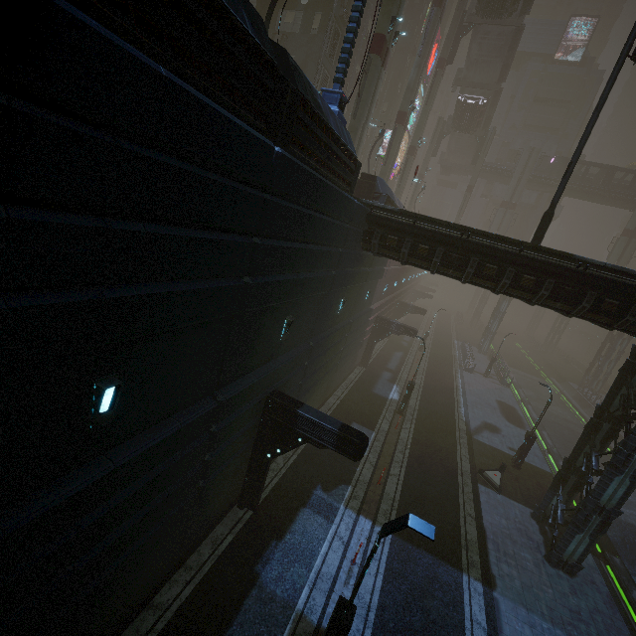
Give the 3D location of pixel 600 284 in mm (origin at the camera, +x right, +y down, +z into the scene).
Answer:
(9780, -1152, 11000)

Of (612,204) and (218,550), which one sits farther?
(612,204)

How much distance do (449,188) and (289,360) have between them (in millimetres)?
69672

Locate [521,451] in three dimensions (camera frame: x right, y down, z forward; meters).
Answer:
(12.52, 8.24, 19.59)

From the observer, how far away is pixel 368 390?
24469 millimetres

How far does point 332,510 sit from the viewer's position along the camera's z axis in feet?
43.0

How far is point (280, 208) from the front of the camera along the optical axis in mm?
7270

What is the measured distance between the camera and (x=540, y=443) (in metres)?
26.3

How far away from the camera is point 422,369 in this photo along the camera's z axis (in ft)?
107

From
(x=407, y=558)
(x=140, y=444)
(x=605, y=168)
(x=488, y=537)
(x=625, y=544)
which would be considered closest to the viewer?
(x=140, y=444)

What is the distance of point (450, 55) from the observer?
115 feet

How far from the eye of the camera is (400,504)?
570 inches

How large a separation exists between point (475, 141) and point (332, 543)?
55.8 meters

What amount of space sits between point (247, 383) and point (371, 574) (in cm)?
823

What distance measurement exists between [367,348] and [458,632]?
19.2 meters

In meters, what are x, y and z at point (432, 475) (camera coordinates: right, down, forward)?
(6.14, 8.43, 17.02)

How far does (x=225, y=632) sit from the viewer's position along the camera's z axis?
8469 mm

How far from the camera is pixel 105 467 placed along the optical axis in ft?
17.7

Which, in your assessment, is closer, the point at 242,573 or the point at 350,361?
the point at 242,573

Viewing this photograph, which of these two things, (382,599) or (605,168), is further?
(605,168)

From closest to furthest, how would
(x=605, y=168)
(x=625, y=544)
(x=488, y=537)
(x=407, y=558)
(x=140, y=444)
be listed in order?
(x=140, y=444) < (x=407, y=558) < (x=488, y=537) < (x=625, y=544) < (x=605, y=168)

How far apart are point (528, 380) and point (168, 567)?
157 ft

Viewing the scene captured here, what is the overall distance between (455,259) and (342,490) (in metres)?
11.1
